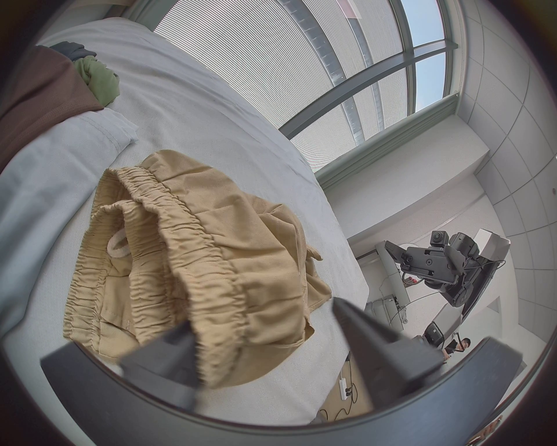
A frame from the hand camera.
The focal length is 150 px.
Compared with the point at (230, 102), is the point at (360, 253) closer to the camera? Write 1 for yes and 0 for no.
Answer: 0
Depth estimate for the point at (330, 161), please. Say it as you would aloud.
Answer: One hundred seventy-eight centimetres.
Using depth, how far is the point at (360, 253) from the point at (384, 124)? Say it as you would aloud.
Answer: One hundred ninety-five centimetres.
the point at (211, 103) further than 60 centimetres from cam
Write 1 for yes and 0 for no.
Answer: 0
Roughly how far is the point at (230, 102) from the point at (211, 103) in the actual scene? Say it as you would aloud.
Answer: Twenty centimetres.
How far is the point at (251, 140) from me, looking through this camera? Say it as you would aloud.
Answer: Forty-eight centimetres.
Give the depth of the point at (345, 116) relative to the camera. Say it as you would aloud.
Answer: One hundred twenty-five centimetres.
